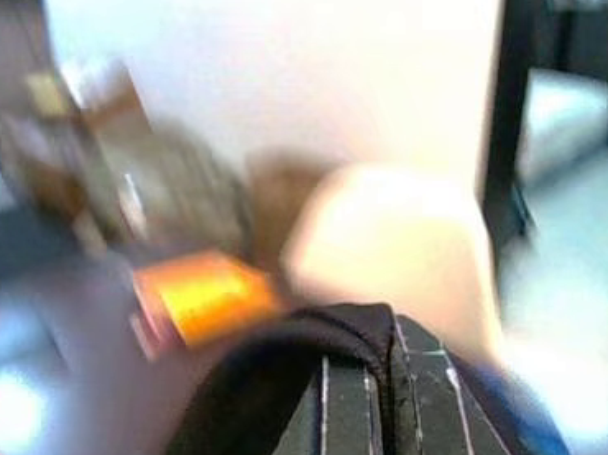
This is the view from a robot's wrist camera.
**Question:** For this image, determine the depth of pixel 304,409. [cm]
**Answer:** 7.9 cm.

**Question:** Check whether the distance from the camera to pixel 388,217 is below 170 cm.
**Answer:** Yes.

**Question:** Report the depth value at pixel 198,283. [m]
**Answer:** 0.802 m.

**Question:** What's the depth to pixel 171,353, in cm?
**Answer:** 70.6 cm.

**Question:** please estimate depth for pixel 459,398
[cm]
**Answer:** 8.0 cm.

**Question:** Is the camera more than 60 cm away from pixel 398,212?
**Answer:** Yes.

